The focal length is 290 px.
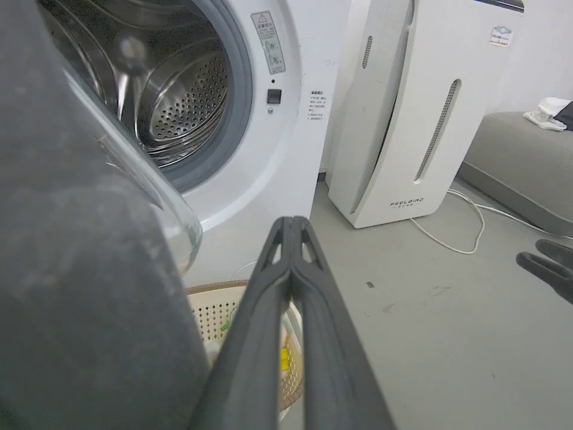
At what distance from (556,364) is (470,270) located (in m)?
0.31

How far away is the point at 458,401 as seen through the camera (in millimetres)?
568

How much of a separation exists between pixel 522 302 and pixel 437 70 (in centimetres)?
69.3

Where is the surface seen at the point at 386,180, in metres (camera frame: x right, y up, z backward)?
(0.297, 0.102, -0.864)

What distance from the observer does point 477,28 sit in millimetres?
687

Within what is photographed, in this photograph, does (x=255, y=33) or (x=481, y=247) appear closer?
(x=255, y=33)

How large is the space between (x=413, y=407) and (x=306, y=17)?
69.8 cm

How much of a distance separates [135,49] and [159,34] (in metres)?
0.07

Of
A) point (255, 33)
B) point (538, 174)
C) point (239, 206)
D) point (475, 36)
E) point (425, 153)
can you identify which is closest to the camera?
point (255, 33)

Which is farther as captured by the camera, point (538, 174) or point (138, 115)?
point (538, 174)

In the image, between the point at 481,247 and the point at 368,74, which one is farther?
the point at 481,247

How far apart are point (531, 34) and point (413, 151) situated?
3.367ft

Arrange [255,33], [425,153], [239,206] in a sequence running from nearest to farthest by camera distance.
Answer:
[255,33], [239,206], [425,153]

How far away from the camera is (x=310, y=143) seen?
494 millimetres

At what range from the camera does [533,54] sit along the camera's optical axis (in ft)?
4.13

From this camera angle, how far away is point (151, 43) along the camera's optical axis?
2.118ft

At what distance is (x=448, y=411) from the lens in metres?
0.55

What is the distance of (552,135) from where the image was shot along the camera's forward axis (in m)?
1.08

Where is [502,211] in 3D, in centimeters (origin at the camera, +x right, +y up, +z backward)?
(94.7, 1.3, -122.8)

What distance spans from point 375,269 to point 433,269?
0.19 metres

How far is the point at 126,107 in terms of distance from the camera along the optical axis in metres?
0.72

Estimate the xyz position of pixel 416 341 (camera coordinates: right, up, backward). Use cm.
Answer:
(30.5, -29.9, -67.7)

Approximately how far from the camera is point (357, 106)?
86.8cm
